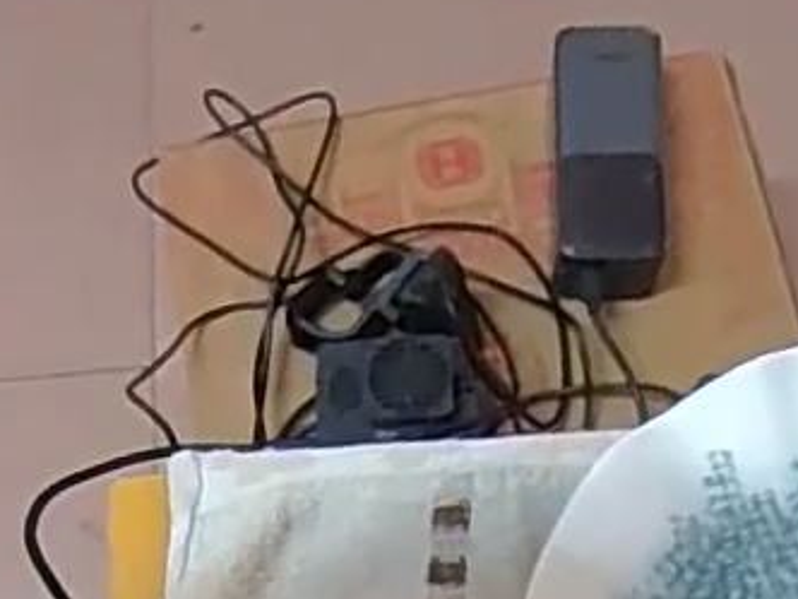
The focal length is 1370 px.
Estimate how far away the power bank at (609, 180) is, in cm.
69.7
